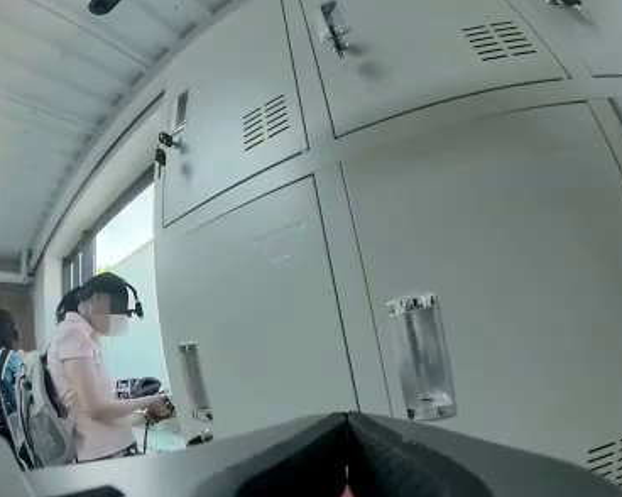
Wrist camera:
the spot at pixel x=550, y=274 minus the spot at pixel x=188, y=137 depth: -9.7 inches
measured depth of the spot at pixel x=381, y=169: 9.3 inches
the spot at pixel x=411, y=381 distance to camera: 7.3 inches
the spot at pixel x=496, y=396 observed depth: 5.9 inches
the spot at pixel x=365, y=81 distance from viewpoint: 10.5 inches
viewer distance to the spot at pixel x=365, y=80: 10.5 inches
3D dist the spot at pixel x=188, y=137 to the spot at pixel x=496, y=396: 20.6 inches
